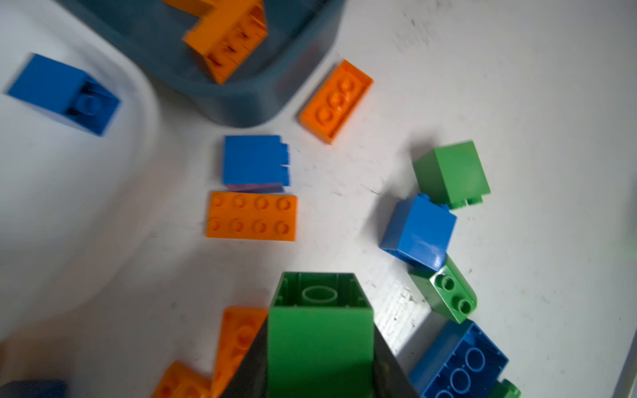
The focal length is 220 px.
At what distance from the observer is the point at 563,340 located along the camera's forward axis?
172 mm

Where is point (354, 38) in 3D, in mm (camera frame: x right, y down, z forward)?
(35, -136, 209)

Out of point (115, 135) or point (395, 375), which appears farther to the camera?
point (115, 135)

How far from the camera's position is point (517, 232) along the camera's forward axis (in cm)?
18.6

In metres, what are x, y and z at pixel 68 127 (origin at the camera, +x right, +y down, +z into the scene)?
(-0.191, -0.047, 0.171)

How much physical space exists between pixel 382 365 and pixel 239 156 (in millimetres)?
131

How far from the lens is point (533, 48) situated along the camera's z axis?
222mm

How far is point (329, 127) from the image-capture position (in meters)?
0.183

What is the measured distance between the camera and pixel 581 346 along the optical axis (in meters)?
0.172

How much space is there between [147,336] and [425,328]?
0.198m

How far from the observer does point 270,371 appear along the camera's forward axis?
64 millimetres

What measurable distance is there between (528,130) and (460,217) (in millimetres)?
106

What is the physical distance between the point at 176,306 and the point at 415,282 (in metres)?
0.174

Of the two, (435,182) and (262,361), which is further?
(435,182)

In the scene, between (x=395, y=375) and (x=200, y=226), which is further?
(x=200, y=226)

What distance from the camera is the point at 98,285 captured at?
0.505ft

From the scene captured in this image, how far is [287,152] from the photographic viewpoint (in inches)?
6.31
